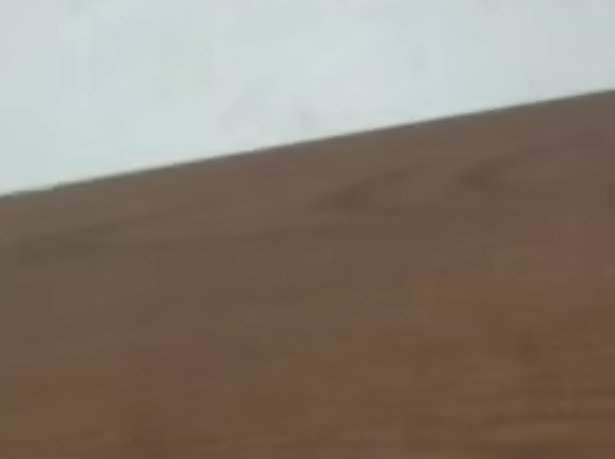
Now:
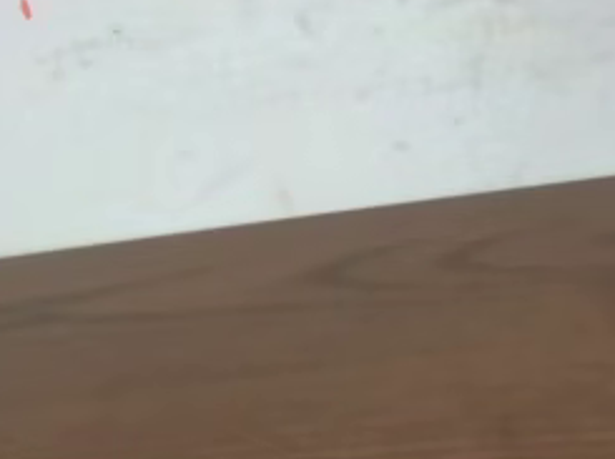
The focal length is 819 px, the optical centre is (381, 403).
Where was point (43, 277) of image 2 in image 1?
[74, 208]
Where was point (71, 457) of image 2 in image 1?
[118, 385]
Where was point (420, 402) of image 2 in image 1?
[444, 323]
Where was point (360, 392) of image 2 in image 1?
[386, 315]
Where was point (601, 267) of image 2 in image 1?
out of view
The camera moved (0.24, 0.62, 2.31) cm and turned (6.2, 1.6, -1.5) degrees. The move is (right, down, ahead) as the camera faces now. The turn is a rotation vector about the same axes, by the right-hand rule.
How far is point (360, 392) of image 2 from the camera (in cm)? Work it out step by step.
Match in image 1: (386, 315)
Lens distortion: small
Corrected for the turn = (386, 315) rotated by (-6.2, -1.6, 1.5) degrees = (364, 404)
Parallax in y = 404 − 392 = 12 px
Pixels from centre = 404 − 403 = 1 px
Depth = (focal length × move down − pixels from centre × move ahead) ÷ parallax = (819 × 0.62 − 1 × 2.31) ÷ 12 = (507.78 − 2.31) ÷ 12 = 505.47 ÷ 12 = 42.1 cm
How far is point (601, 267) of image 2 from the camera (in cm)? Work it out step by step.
Match in image 1: out of view, so can't triangulate
Depth ≈ 49.5 cm
